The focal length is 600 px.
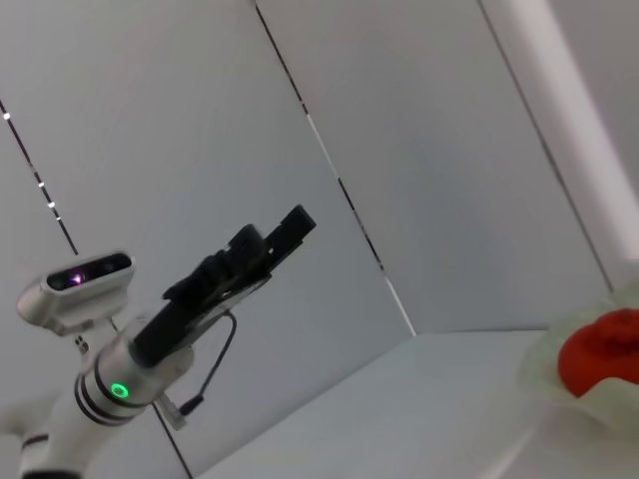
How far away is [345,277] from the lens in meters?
0.953

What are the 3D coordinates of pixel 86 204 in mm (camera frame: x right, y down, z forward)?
(-326, -50, 829)

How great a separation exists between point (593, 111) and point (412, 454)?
365 millimetres

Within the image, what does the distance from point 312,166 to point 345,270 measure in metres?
0.173

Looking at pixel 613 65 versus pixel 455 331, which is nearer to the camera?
pixel 613 65

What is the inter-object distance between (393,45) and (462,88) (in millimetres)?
112

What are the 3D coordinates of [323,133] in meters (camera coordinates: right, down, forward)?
(-0.004, -0.168, 0.940)

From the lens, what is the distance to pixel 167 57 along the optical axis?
871mm

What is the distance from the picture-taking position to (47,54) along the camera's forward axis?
2.685 feet

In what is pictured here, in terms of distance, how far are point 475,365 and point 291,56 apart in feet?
1.716

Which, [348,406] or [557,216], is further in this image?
[348,406]

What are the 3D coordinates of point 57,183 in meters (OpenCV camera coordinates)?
(-0.360, -0.078, 0.817)

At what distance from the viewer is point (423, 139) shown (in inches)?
29.95

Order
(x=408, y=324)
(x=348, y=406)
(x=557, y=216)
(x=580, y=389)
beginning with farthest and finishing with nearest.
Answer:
(x=408, y=324) → (x=348, y=406) → (x=557, y=216) → (x=580, y=389)

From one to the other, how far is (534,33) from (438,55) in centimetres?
12.9

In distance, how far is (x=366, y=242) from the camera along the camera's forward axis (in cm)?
96.9

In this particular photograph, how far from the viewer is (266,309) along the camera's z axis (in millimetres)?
908

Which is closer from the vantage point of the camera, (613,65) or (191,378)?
(613,65)

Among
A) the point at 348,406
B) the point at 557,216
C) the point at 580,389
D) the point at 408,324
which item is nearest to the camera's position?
the point at 580,389

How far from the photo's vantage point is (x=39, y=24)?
81.6 cm

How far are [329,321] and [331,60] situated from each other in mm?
390

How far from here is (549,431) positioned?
51.0 cm

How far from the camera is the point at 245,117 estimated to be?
0.907 m
